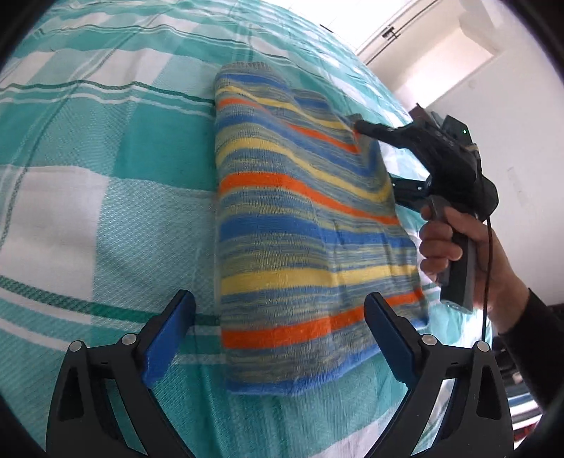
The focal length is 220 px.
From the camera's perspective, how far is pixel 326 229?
146 millimetres

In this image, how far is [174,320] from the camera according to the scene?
0.256 ft

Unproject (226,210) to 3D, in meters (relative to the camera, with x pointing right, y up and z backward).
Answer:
(-0.028, 0.012, -0.111)

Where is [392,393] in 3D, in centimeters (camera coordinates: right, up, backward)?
(9.5, -13.4, -12.5)

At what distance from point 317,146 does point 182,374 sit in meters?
0.200

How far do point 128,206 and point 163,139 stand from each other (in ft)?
0.182

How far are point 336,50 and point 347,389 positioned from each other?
96.3 centimetres

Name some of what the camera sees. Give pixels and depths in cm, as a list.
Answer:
- folded striped knit garment [300,225]: 11.8 cm

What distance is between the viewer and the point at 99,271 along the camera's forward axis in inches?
2.96

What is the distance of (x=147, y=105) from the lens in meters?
0.122

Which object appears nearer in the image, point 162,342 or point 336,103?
point 162,342

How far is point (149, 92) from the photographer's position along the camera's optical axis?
12.7 centimetres

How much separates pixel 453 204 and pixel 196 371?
0.252 metres

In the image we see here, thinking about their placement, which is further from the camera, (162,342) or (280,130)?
(280,130)

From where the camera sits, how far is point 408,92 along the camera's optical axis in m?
2.118

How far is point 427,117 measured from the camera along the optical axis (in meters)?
1.344

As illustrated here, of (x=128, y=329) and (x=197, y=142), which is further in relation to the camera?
(x=197, y=142)

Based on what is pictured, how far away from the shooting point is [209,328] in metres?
0.095
